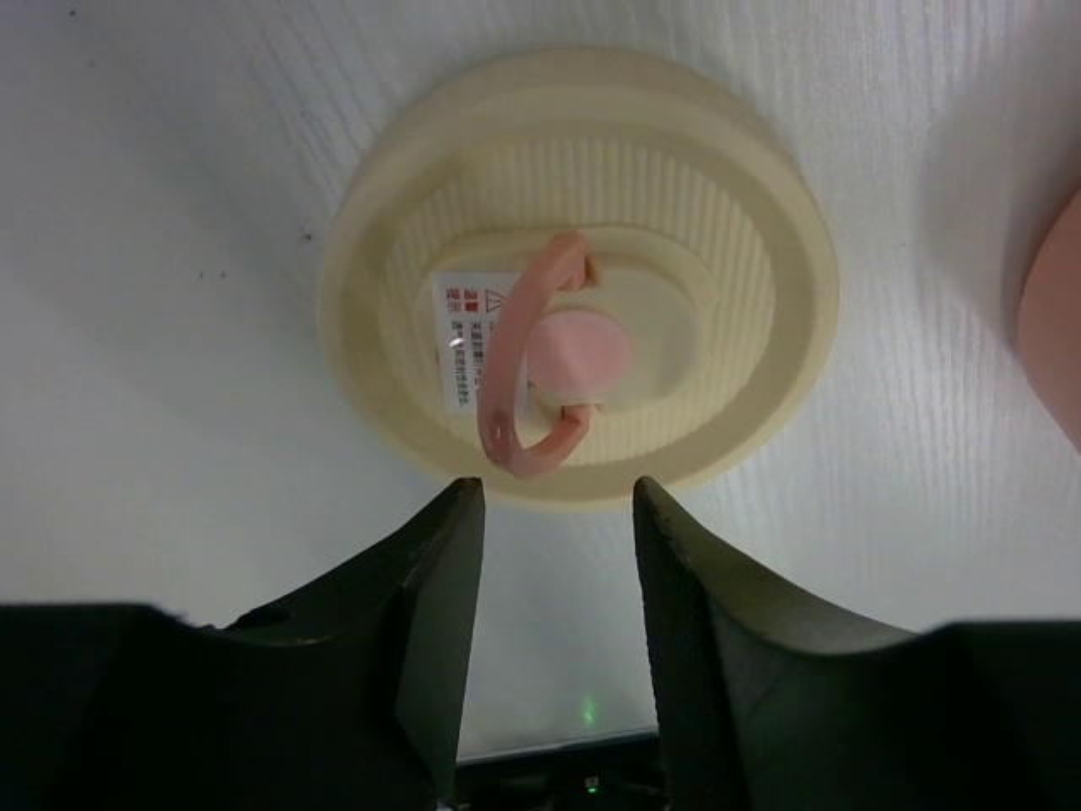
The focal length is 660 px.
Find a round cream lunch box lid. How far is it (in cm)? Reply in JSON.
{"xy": [620, 147], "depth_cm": 12.5}
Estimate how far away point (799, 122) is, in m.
0.131
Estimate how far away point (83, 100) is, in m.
0.127
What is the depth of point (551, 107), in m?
0.118
